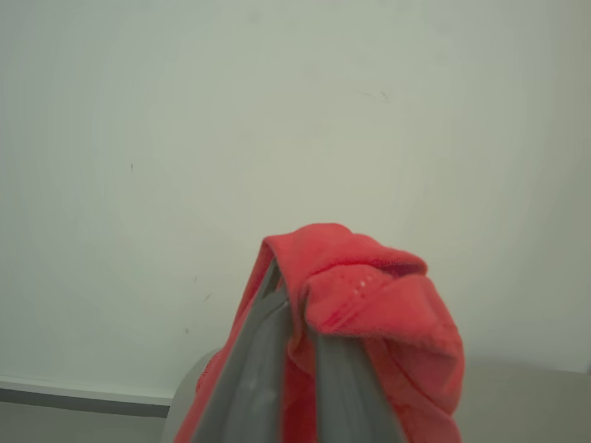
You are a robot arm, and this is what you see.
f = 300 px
Query: Need depth of the point at 87,119 from the camera. In inches, please. Digits only.
Result: 21.8
Query: How far back from the lens is the point at 96,339? In inches, please. Digits only.
Result: 25.8
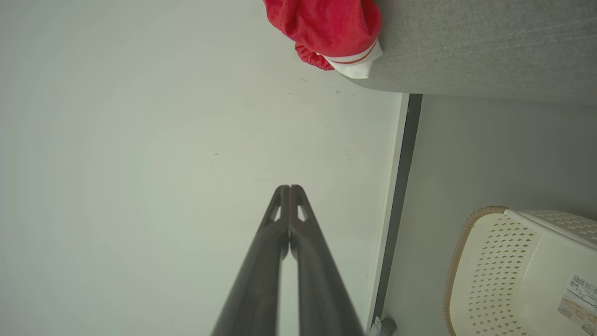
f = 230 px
Query: Need depth of the seat near 475,46 from the camera. In inches, please. Digits only.
Result: 6.1
Query: How far back from the lens is the point at 508,237? In inches, please. Digits only.
Result: 14.7
